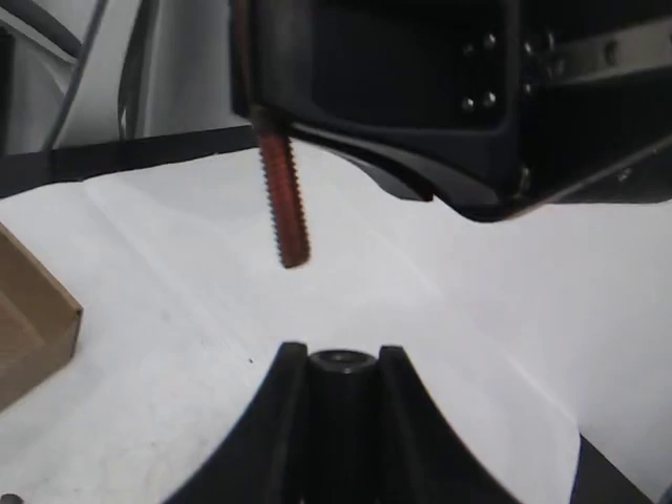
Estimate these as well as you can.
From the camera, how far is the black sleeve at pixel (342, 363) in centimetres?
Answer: 10.3 centimeters.
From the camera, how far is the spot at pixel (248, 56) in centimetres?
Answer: 10.9 centimeters.
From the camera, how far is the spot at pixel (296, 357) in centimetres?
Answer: 10.7 centimeters.
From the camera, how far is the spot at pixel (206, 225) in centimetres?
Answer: 49.1 centimeters.
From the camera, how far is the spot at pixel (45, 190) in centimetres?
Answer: 43.8 centimeters.
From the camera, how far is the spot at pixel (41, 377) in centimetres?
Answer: 32.5 centimeters.
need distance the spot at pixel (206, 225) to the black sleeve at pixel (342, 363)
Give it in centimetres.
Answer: 40.8 centimeters.
